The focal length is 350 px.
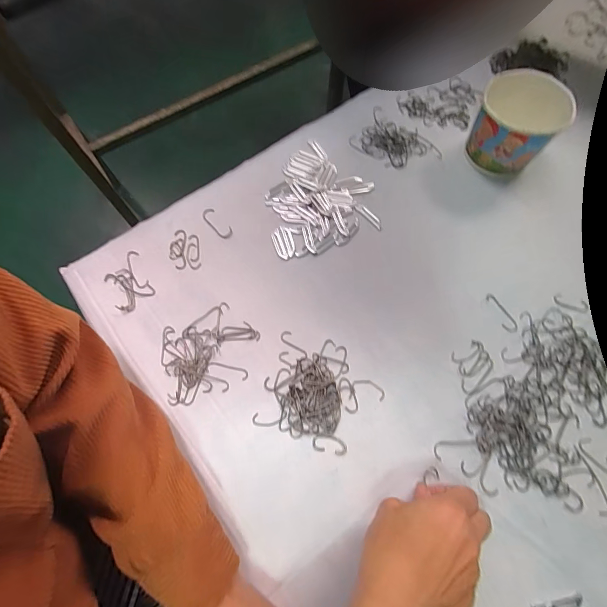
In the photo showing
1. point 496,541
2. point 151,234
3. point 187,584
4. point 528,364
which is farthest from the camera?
point 151,234

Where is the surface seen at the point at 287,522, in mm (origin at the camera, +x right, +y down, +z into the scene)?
(-14, 191, 307)

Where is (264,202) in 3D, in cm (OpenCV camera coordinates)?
(-4.7, -12.2, 42.6)

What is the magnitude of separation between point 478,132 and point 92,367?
47.2 cm

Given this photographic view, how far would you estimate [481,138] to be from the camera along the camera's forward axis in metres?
0.408

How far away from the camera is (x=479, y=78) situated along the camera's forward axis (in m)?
0.498

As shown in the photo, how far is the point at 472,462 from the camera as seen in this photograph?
1.053 ft

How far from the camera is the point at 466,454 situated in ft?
1.060

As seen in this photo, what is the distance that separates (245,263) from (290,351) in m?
0.114

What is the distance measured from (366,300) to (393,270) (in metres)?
0.047

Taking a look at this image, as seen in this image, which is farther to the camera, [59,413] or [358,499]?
[358,499]

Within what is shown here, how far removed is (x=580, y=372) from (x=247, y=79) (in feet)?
3.967

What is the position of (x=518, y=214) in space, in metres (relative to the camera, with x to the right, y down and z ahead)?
(0.253, -0.104, 0.414)

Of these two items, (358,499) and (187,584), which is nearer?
(187,584)

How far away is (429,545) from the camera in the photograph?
0.754ft

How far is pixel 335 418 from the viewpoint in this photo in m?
0.337

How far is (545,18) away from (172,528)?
0.798 metres

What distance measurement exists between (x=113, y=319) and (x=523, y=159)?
489mm

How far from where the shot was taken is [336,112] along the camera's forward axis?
476 mm

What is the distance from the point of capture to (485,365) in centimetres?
35.3

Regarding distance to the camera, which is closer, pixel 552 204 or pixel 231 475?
pixel 231 475

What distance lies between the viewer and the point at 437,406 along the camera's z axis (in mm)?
339

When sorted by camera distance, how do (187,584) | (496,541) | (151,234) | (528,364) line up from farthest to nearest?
(151,234), (528,364), (496,541), (187,584)
